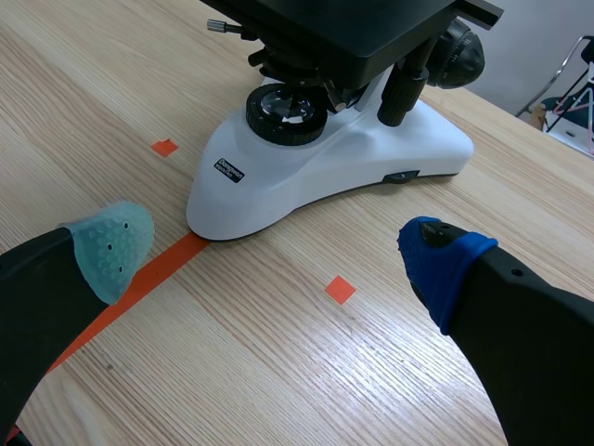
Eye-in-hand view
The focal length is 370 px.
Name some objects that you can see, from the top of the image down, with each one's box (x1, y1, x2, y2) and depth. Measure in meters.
white and black microscope: [187, 0, 503, 241], 0.322 m
orange tape square: [151, 138, 178, 157], 0.352 m
orange tape strip: [48, 233, 209, 373], 0.280 m
orange tape square: [325, 276, 355, 305], 0.298 m

